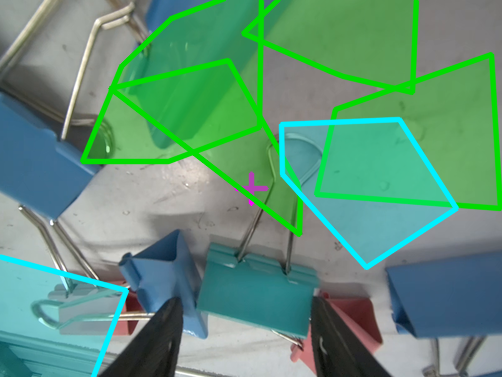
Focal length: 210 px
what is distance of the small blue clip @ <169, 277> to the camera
Estimated at 83 mm.
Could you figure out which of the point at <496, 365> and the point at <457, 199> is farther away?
Looks like the point at <496, 365>.
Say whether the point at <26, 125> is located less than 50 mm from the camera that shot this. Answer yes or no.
No.
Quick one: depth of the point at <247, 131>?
About 71 mm.
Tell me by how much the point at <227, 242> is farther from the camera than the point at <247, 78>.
31 mm behind.
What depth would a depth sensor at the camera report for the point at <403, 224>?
It's about 80 mm away.
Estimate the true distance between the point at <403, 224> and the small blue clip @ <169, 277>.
My estimate is 92 mm.
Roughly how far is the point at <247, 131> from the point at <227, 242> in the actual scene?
approx 49 mm
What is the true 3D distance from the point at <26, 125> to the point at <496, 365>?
I'd say 232 mm.
